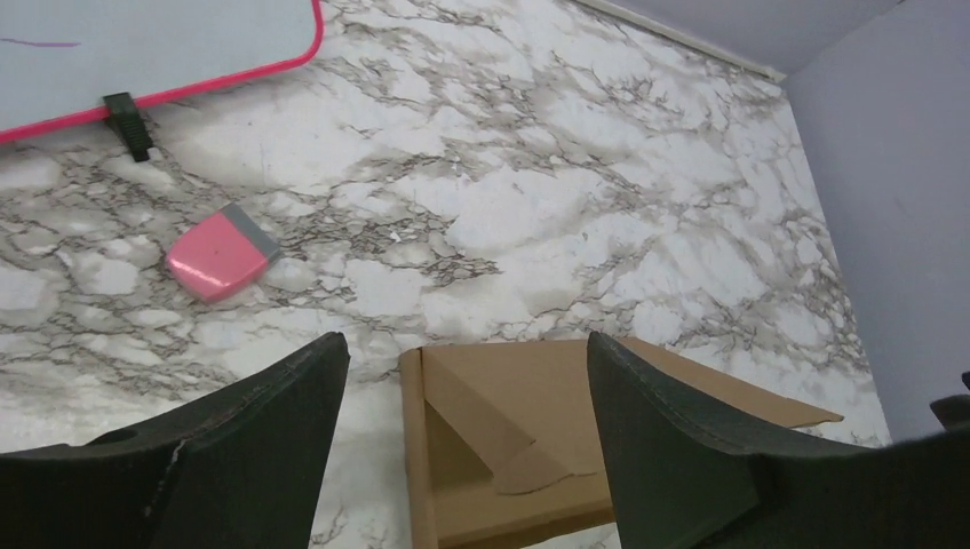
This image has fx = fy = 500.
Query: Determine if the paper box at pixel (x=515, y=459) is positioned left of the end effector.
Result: No
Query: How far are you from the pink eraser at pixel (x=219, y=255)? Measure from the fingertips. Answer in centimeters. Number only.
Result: 20.6
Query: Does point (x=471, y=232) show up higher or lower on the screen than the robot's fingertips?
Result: Higher
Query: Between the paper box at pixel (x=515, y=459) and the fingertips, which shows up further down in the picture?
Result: The paper box at pixel (x=515, y=459)
